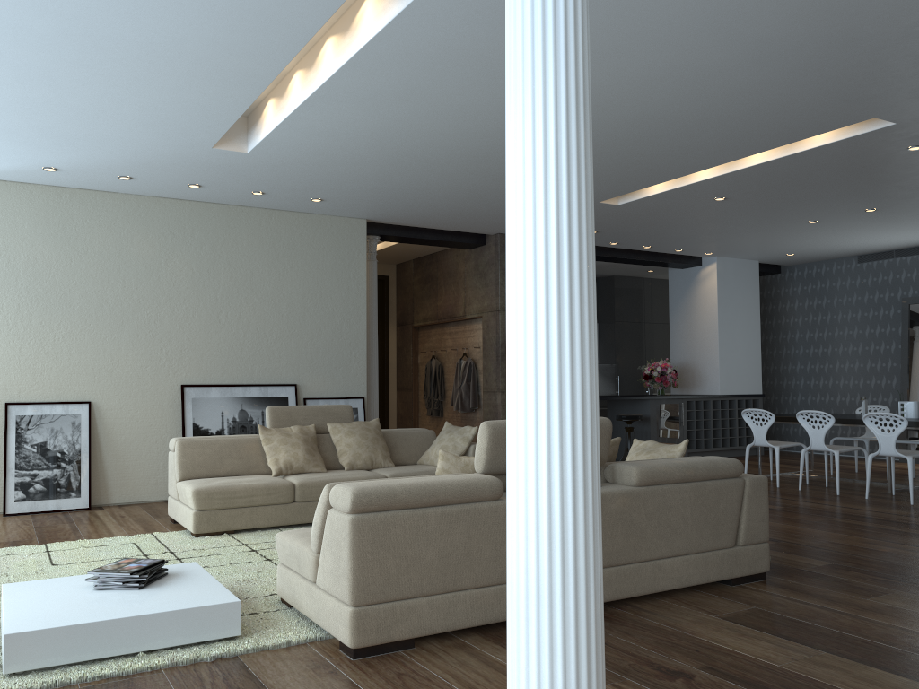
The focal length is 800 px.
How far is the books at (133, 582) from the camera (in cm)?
382.3
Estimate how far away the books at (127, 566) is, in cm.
382.7
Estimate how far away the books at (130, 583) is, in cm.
382.2
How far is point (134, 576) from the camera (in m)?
3.818
